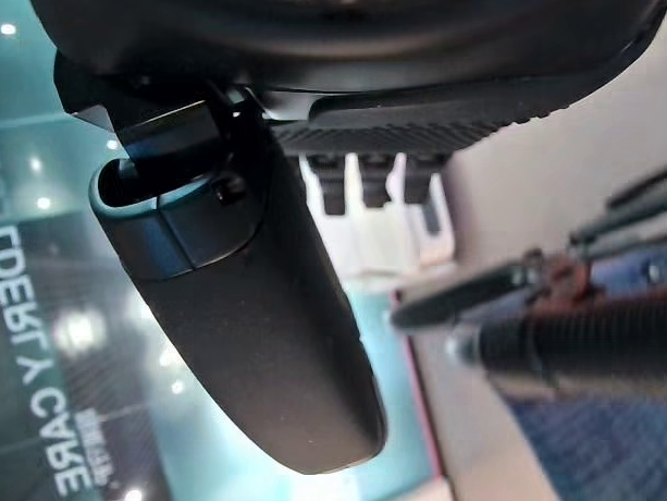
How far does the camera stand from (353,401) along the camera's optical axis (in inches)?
3.18

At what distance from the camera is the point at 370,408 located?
8.6 centimetres

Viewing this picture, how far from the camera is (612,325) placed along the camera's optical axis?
0.084m

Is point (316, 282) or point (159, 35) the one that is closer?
point (159, 35)

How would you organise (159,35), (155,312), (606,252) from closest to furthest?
(159,35) < (155,312) < (606,252)

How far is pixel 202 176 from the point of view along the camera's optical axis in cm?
5.3

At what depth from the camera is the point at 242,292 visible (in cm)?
6.1

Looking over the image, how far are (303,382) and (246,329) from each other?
0.068ft

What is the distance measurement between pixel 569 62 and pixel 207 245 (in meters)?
0.064

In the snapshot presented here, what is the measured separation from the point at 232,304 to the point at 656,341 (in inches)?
3.87

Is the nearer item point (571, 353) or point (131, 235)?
point (131, 235)

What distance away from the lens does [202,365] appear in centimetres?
7.0

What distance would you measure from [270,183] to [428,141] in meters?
0.043

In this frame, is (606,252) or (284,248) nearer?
(284,248)

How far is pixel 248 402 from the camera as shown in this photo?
0.258ft

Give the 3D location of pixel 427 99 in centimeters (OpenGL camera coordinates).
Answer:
(1.7, 2.7, -5.9)

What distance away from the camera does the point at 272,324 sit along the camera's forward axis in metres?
0.066

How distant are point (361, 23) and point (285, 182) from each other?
2.8 centimetres

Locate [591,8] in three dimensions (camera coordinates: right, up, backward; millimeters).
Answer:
(34, 32, -44)

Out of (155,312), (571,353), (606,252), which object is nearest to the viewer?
(155,312)

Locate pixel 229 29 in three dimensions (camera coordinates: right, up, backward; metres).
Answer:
(-0.013, 0.028, -0.042)

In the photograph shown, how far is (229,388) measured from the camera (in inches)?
2.95

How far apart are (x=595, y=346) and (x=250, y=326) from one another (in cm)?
9.2
